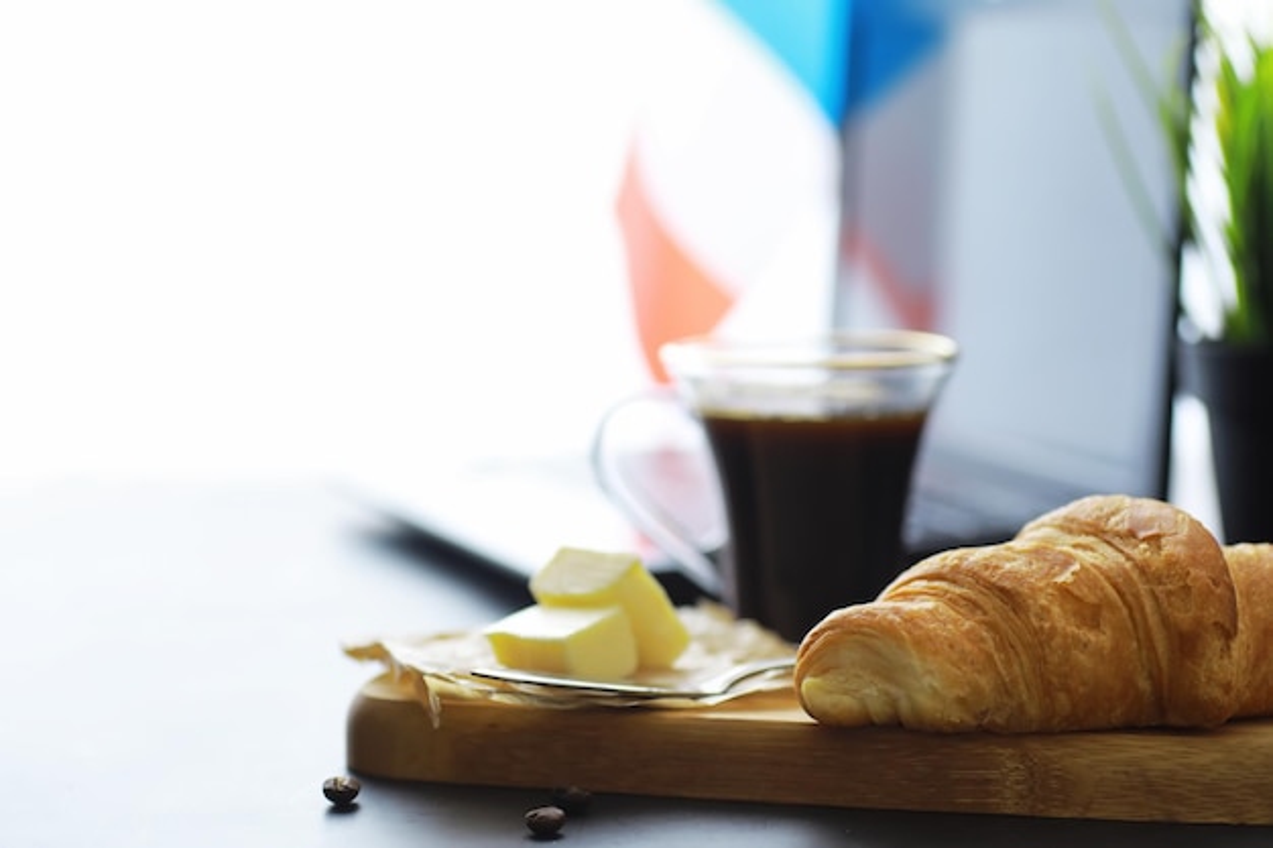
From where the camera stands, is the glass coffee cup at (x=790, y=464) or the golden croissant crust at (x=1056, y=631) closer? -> the golden croissant crust
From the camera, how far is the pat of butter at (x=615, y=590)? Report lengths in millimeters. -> about 756 millimeters
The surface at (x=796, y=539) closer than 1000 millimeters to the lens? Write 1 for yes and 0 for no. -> 1
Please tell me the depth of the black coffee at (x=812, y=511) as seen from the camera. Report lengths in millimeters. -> about 832 millimeters
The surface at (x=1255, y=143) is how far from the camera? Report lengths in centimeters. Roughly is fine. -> about 92 centimeters
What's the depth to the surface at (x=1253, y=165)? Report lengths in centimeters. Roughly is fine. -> about 92 centimeters
